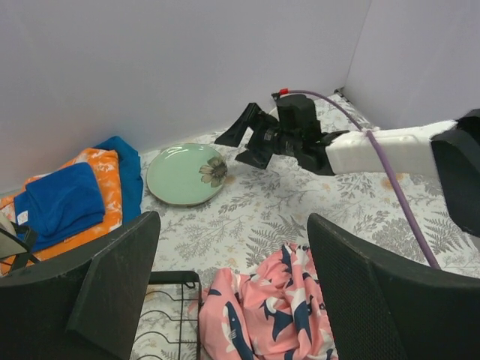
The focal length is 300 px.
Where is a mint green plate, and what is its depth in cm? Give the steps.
Location: (187, 174)
Opposite edges: (147, 174), (226, 174)
Size in the image = 226 - 147 = 79 px
Physical size ≈ 19.9 cm
Depth = focal length * physical size / size in the image = 300 * 19.9 / 79 = 75.6 cm
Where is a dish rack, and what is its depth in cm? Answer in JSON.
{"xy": [167, 335], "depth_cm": 49.8}
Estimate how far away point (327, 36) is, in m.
0.793
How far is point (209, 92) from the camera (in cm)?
76.9
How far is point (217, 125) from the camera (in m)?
0.860
